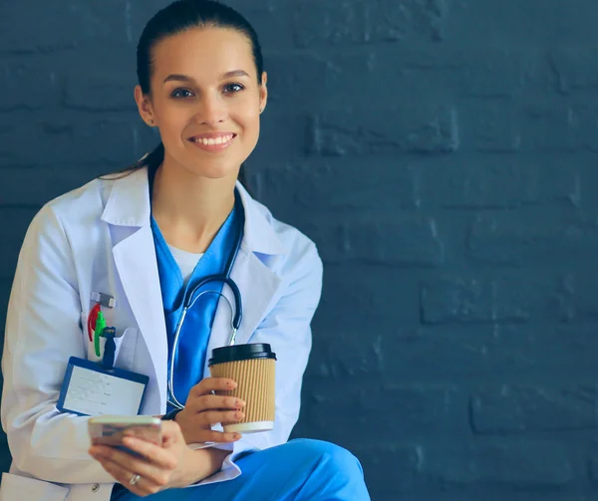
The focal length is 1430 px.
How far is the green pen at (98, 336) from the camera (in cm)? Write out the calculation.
Edge pixels: (103, 313), (95, 355)
Actual span across the view ≈ 5.1 cm
Span in the image = √((103 − 95)² + (355 − 313)²) = 43 px
Depth = focal length × actual span ÷ span in the image = 1430 × 5.1 ÷ 43 = 169.6 cm
